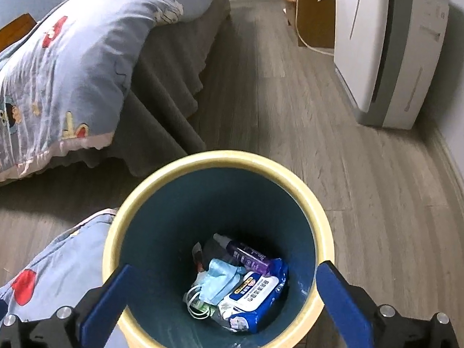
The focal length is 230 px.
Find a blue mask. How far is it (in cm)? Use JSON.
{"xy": [223, 276], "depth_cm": 36.3}
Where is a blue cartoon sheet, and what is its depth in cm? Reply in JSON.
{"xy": [66, 61], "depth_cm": 20.8}
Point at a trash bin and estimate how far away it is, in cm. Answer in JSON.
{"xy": [243, 195], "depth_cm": 32.0}
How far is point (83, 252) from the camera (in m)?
0.28
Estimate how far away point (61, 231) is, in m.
0.62
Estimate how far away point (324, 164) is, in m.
0.56
